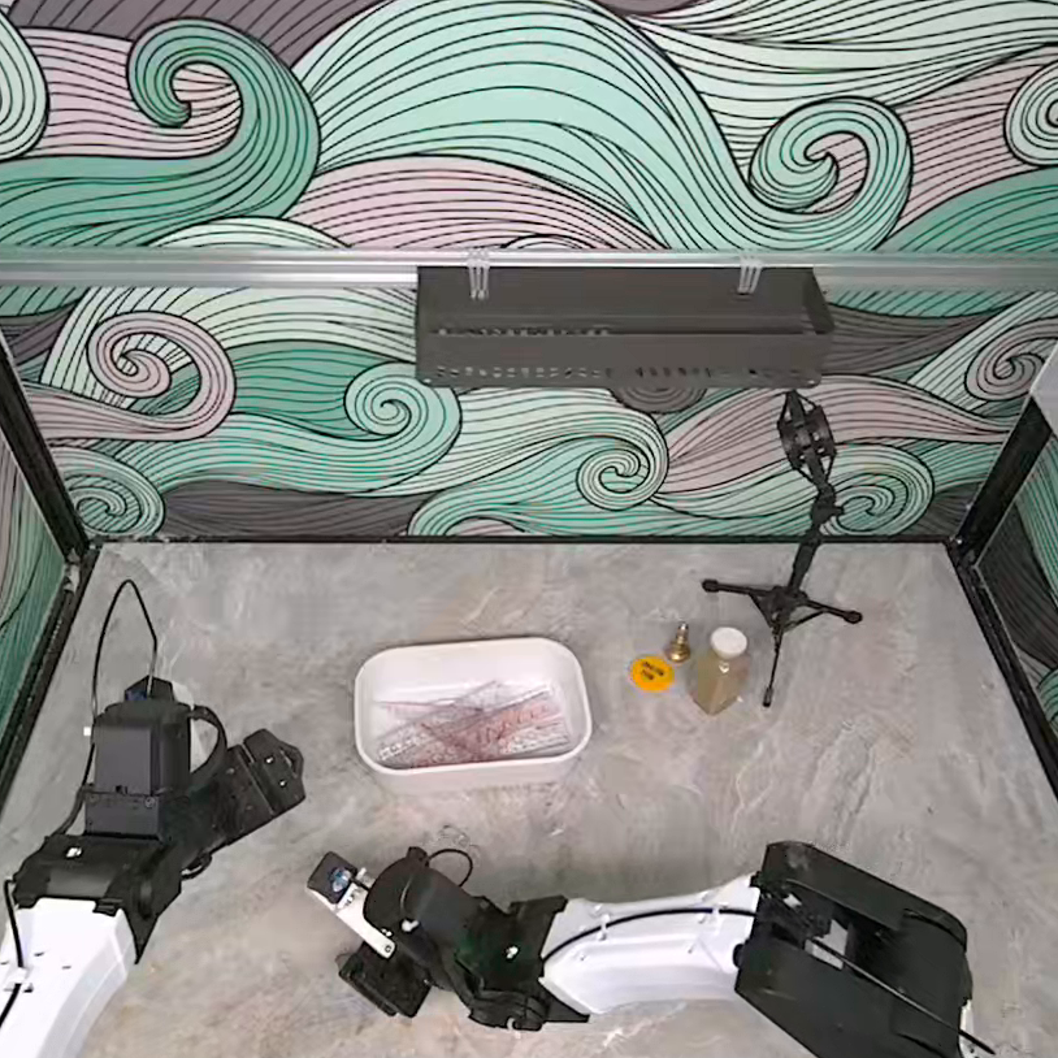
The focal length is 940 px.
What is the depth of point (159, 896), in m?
0.58
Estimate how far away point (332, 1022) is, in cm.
84.7
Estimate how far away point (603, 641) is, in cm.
113.5
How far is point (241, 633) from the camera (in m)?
1.16
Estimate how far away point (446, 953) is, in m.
0.68
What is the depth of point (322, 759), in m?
1.03
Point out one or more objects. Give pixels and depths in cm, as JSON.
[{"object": "pink straight ruler", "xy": [533, 725], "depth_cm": 104.4}, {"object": "clear jar with liquid", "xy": [722, 668], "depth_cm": 100.5}, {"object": "yellow round lid", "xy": [647, 672], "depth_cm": 110.0}]
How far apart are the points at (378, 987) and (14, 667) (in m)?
0.65
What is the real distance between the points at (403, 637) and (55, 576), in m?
0.49
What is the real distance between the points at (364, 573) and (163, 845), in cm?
63.1
